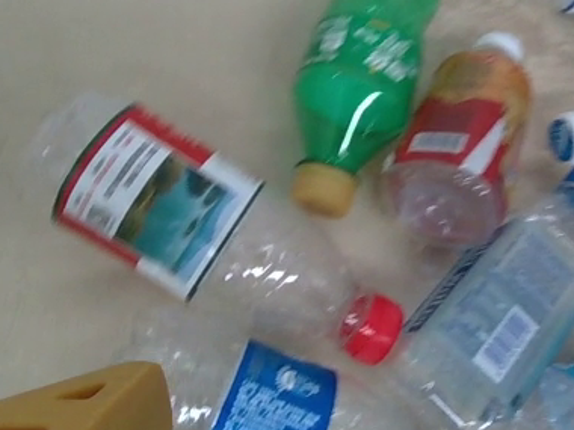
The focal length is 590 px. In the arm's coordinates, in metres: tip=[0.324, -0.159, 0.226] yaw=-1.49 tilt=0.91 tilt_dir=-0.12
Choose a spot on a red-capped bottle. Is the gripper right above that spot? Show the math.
Red-capped bottle: at (159, 199)
Going straight down, the gripper lands at: (280, 414)
Gap right in the picture: about -0.055 m
Gap up in the picture: about 0.078 m
Picture right, in the arm's axes = (cos(yaw), sin(yaw)) = (cos(-1.49), sin(-1.49)) = (0.081, -0.997)
Picture up, in the arm's axes = (-sin(yaw), cos(yaw)) = (0.997, 0.081)
Move = gap right * picture right + gap up * picture up = -0.055 * (0.081, -0.997) + 0.078 * (0.997, 0.081) = (0.073, 0.061) m
Target = tip + move = (0.324, -0.159) + (0.073, 0.061) = (0.397, -0.098) m
Distance to move = sqrt(0.073^2 + 0.061^2) = 0.095 m
Lined up (within 0.02 m)? 0.095 >= 0.02, so no
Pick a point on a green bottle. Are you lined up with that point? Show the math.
Green bottle: at (366, 59)
Going straight down, the gripper lands at: (280, 414)
Gap right in the picture: about 0.028 m
Gap up in the picture: about 0.157 m
Picture right, in the arm's axes = (cos(yaw), sin(yaw)) = (cos(-1.49), sin(-1.49)) = (0.081, -0.997)
Picture up, in the arm's axes = (-sin(yaw), cos(yaw)) = (0.997, 0.081)
Move = gap right * picture right + gap up * picture up = 0.028 * (0.081, -0.997) + 0.157 * (0.997, 0.081) = (0.159, -0.015) m
Target = tip + move = (0.324, -0.159) + (0.159, -0.015) = (0.483, -0.174) m
Distance to move = sqrt(0.159^2 + (-0.015)^2) = 0.160 m
Lined up (within 0.02 m)? 0.160 >= 0.02, so no
